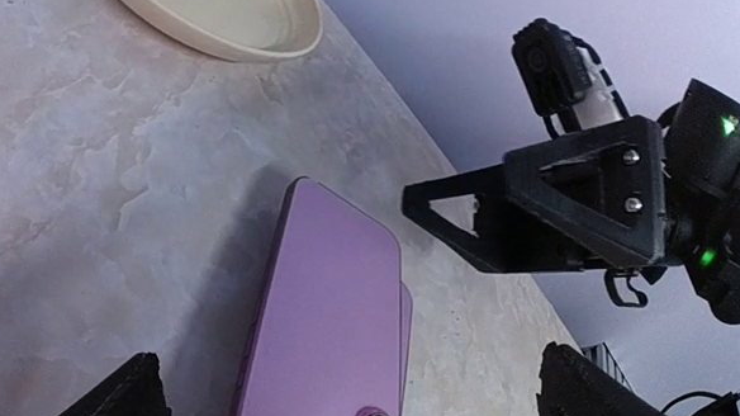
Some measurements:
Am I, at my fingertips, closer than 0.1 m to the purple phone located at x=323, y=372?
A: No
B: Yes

B

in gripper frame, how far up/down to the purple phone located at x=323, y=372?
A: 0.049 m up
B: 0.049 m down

B

